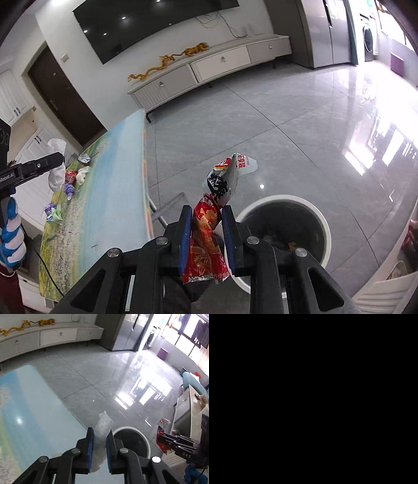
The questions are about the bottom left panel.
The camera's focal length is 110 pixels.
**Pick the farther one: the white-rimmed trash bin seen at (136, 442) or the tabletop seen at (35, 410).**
The white-rimmed trash bin.

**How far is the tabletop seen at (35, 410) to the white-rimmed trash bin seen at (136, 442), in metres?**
~0.544 meters.

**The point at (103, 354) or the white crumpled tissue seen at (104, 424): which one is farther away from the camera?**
The point at (103, 354).

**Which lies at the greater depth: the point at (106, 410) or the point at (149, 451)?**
The point at (106, 410).

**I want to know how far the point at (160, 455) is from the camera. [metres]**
~0.773 meters.

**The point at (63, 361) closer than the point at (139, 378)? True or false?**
True.

